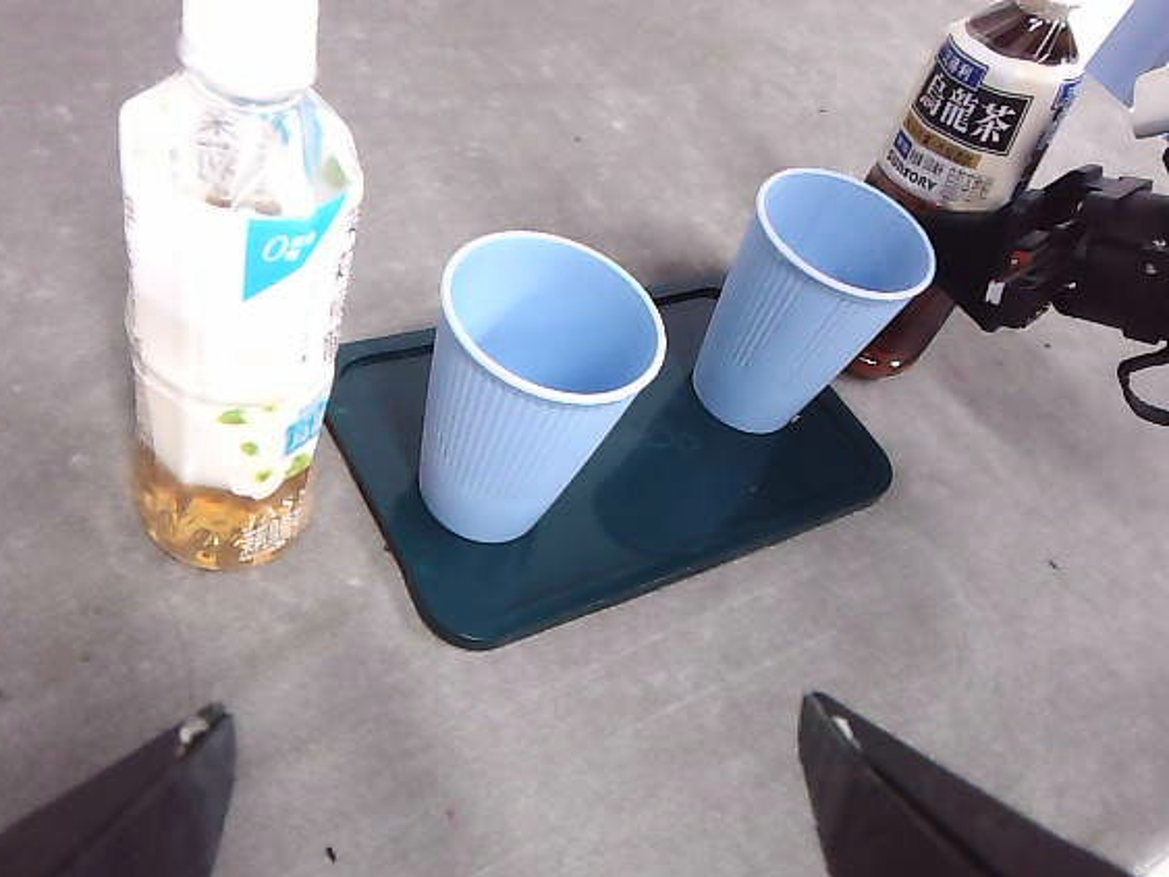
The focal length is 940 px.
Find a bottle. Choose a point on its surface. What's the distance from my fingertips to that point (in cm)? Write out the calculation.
Where the fingertips would meet: at (527, 727), depth ≈ 12.3 cm
Bottle: at (239, 165), depth ≈ 23.7 cm
Ahead = object depth - fingertip depth = 23.7 - 12.3 = 11.4 cm
Right of the fingertips ≈ -7.1 cm
Down from the fingertips ≈ -11.4 cm
Straight-line distance = √(ahead² + right² + down²) = √(11.4² + (-7.1)² + (-11.4)²) = 17.6 cm
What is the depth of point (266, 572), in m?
0.37
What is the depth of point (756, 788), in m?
0.37
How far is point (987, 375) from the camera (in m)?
0.57
